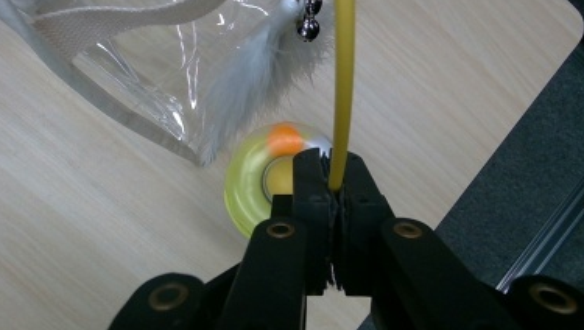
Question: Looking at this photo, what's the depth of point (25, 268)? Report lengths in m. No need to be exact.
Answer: 0.29 meters.

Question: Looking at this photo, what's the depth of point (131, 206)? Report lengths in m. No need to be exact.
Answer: 0.30 meters.

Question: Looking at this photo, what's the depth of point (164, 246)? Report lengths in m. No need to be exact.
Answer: 0.30 meters.

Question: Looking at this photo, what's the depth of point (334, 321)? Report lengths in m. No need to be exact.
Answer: 0.32 meters.

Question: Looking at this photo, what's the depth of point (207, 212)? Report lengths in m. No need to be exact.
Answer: 0.31 meters.

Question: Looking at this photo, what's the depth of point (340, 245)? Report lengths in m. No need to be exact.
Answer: 0.09 meters.

